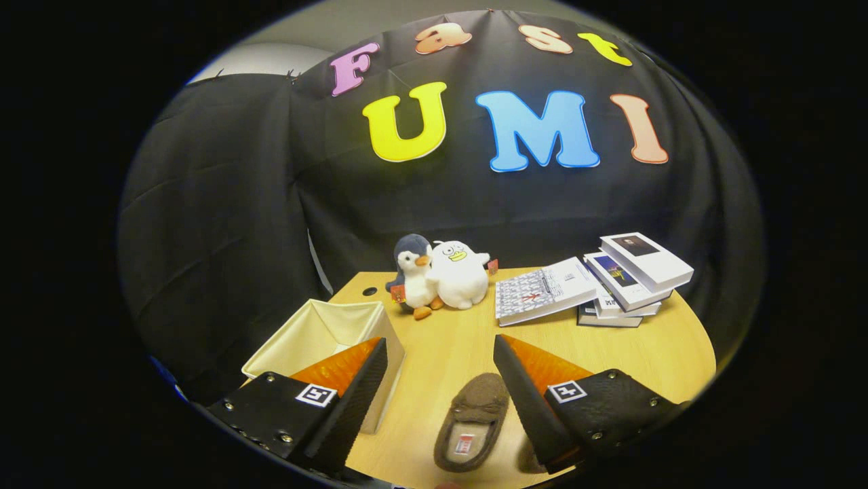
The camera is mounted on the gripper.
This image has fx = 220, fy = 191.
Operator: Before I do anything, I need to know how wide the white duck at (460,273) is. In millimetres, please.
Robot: 162
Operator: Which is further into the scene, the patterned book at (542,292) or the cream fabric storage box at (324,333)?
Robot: patterned book
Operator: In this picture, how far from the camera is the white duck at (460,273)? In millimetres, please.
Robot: 555
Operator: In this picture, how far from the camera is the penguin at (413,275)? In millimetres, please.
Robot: 563
